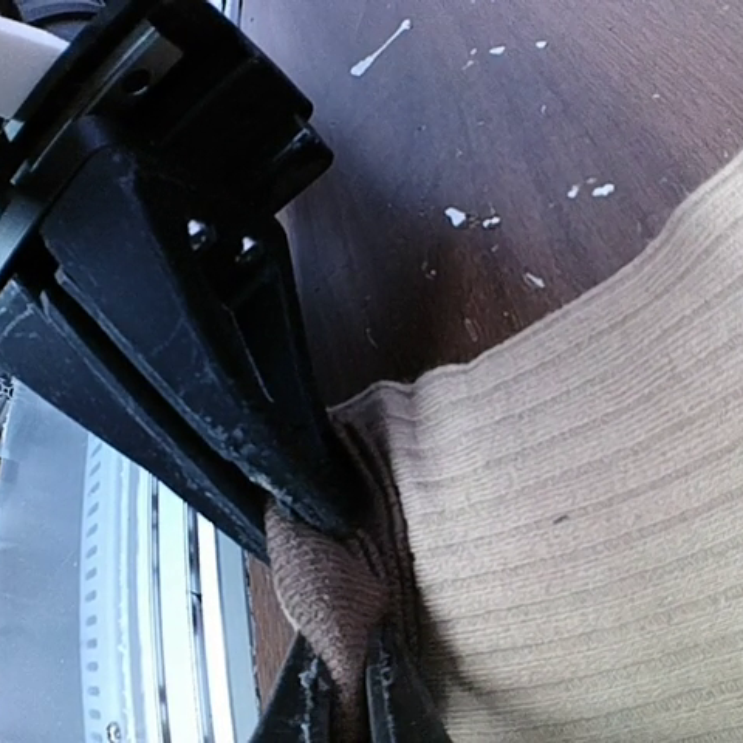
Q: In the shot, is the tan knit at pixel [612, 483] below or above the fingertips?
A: Above.
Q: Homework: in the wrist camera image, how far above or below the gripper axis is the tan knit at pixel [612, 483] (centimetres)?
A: 3.9 centimetres up.
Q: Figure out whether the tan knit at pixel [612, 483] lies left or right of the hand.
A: Right.
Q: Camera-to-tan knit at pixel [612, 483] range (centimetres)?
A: 7.7 centimetres.
